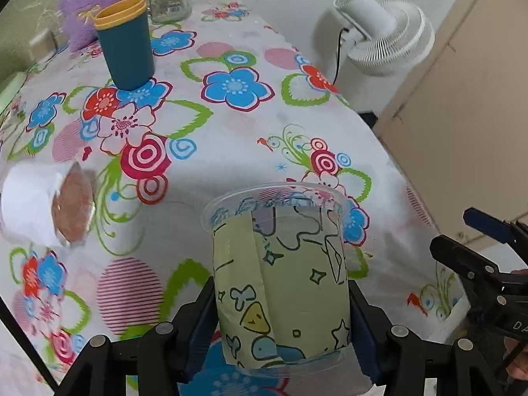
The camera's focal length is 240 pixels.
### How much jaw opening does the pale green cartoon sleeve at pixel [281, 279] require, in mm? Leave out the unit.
53

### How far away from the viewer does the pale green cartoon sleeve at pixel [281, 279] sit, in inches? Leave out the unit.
3.3

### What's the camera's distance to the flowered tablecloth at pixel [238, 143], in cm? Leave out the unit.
21.0

